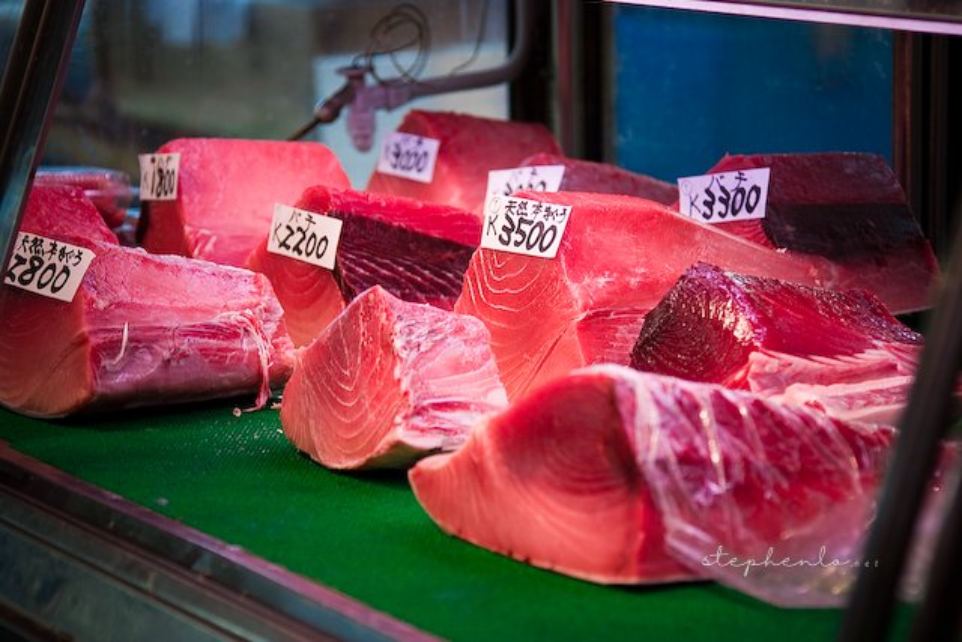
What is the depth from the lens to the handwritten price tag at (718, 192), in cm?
385.0
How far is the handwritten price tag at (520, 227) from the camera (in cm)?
318.4
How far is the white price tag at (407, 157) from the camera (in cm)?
513.1
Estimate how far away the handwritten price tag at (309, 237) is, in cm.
380.5
